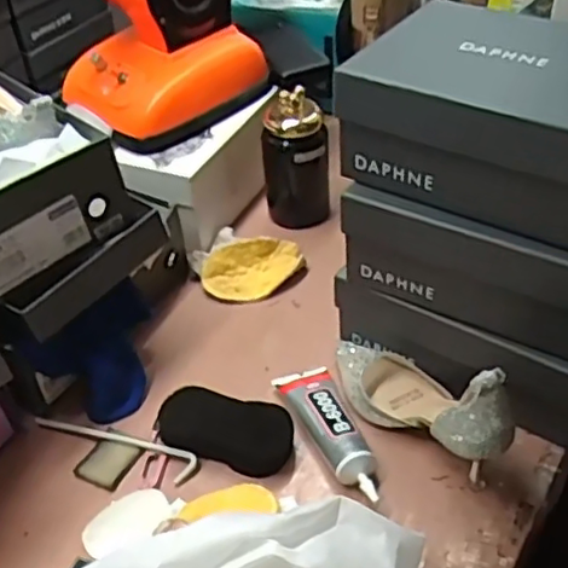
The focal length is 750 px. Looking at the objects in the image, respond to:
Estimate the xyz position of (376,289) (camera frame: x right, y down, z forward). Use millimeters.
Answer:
(85, 7, 691)

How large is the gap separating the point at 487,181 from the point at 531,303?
4.11 inches

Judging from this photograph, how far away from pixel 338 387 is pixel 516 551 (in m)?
0.224

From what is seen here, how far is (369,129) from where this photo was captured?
0.612 m

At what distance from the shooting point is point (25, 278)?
64.5 centimetres

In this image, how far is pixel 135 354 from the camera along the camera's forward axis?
757 mm

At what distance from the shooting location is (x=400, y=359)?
722 millimetres

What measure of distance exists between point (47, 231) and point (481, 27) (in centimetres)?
39.0

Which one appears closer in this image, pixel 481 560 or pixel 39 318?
pixel 481 560

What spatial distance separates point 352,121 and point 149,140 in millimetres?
323

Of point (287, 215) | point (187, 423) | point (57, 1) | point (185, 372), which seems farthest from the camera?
point (57, 1)

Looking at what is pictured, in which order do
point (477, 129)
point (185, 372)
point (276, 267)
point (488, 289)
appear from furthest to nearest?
1. point (276, 267)
2. point (185, 372)
3. point (488, 289)
4. point (477, 129)

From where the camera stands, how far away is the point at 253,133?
3.049ft

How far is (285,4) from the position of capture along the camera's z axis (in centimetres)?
106.7

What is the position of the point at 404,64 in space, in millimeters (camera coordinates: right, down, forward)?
(92, -165, 598)

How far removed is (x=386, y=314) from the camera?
2.314 feet

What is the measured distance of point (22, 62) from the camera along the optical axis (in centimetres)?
112.4

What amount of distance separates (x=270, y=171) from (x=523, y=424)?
16.92 inches

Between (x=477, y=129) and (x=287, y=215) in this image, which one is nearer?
(x=477, y=129)

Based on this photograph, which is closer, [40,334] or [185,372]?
[40,334]

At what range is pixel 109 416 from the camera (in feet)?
2.366

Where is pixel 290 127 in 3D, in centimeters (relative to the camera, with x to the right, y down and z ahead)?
(0.8, -16.9, 85.5)

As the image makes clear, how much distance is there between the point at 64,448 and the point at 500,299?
0.421m
